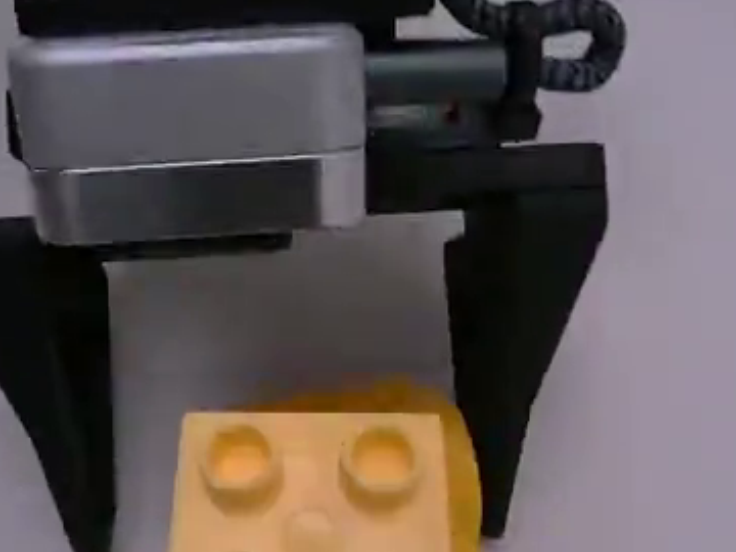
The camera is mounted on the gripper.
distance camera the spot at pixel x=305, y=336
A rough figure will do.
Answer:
Close to 230 millimeters.
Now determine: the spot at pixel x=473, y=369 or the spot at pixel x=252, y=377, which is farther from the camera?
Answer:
The more distant is the spot at pixel x=252, y=377.
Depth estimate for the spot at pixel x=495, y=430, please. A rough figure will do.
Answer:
Close to 178 millimeters.
